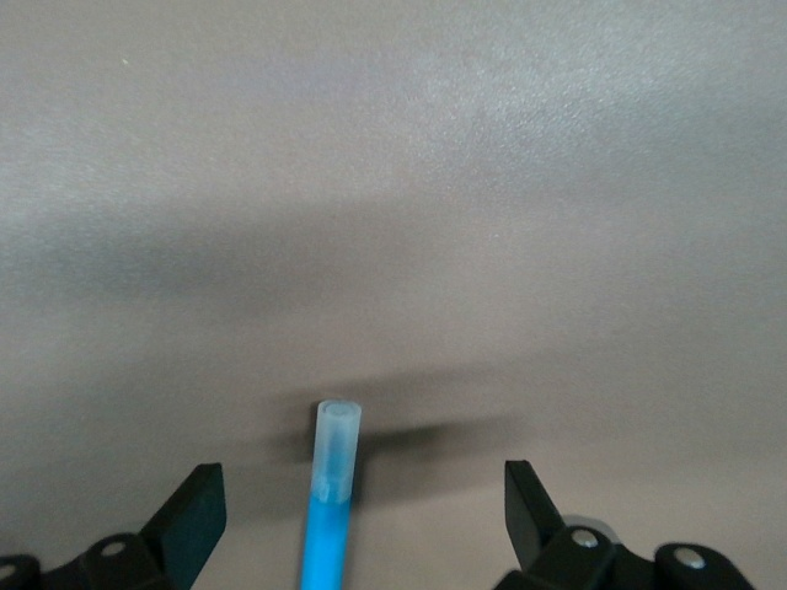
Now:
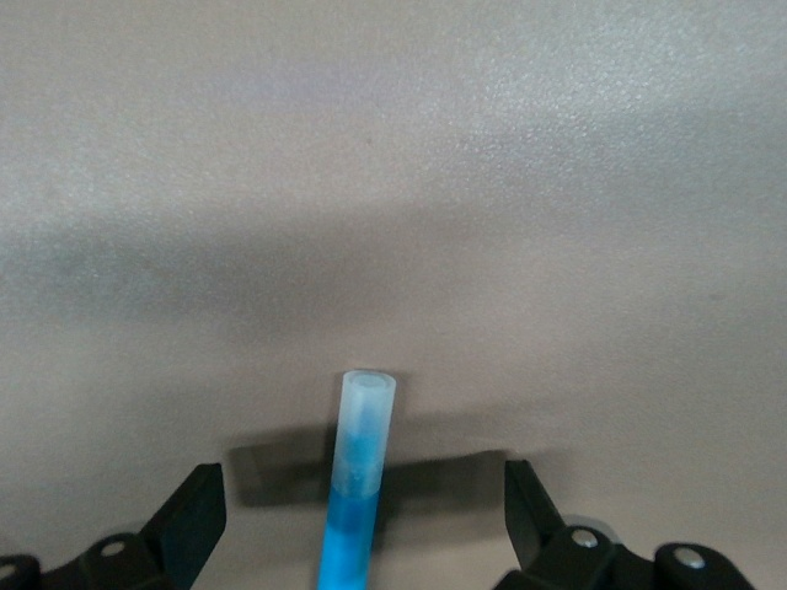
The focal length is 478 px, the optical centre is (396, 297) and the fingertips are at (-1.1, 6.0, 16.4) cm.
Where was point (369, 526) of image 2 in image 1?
[343, 526]
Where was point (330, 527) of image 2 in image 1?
[311, 529]
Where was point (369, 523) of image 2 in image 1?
[343, 523]
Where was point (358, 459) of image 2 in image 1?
[332, 474]
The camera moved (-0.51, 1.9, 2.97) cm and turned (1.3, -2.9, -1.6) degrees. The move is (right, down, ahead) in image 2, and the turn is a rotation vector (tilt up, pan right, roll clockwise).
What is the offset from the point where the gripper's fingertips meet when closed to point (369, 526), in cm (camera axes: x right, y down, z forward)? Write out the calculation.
In image 1: (343, 526)
Lens distortion: small, but the point shifts too little to triangulate reliably
Depth ≈ 14.5 cm
Right of the camera = (x − centre x) × depth ÷ focal length = (369 − 396) × 14.5 ÷ 478 = -0.8 cm
Down from the camera = (y − centre y) × depth ÷ focal length = (526 − 297) × 14.5 ÷ 478 = 6.9 cm
Offset = (right, down, depth) − fingertips = (-0.8, 6.9, 14.5) − (-1.1, 6.0, 16.4) = (0.3, 0.9, -1.9) cm
Would the fingertips close on that exact spot? yes
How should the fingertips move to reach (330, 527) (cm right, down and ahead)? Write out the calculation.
In image 1: (311, 529)
Lens distortion: small, but the point shifts too little to triangulate reliably
Depth ≈ 14.5 cm
Right of the camera = (x − centre x) × depth ÷ focal length = (330 − 396) × 14.5 ÷ 478 = -2.0 cm
Down from the camera = (y − centre y) × depth ÷ focal length = (527 − 297) × 14.5 ÷ 478 = 7.0 cm
Offset = (right, down, depth) − fingertips = (-2.0, 7.0, 14.5) − (-1.1, 6.0, 16.4) = (-0.9, 1.0, -1.9) cm
Would the fingertips close on that exact spot? yes
